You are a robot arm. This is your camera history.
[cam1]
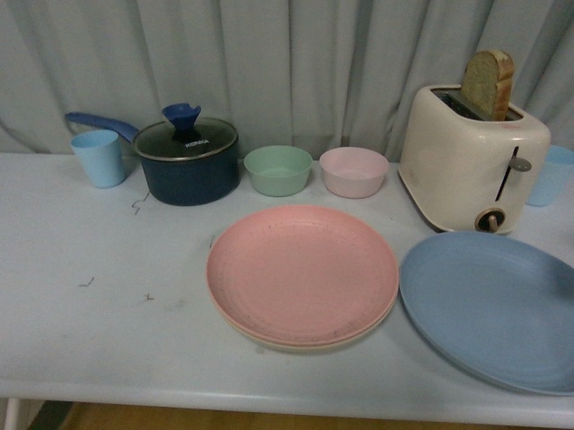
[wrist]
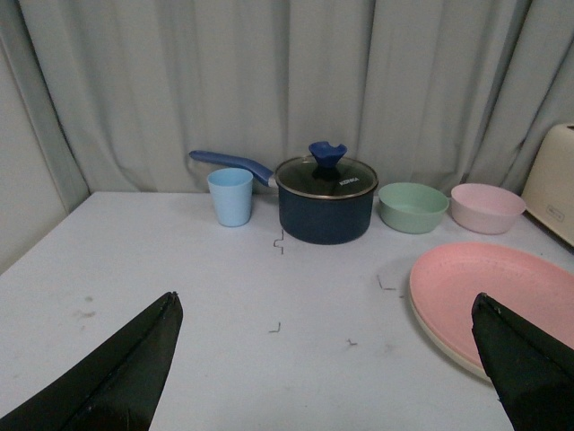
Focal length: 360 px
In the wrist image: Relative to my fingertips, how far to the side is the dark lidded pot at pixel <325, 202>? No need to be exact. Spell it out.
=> five centimetres to the right
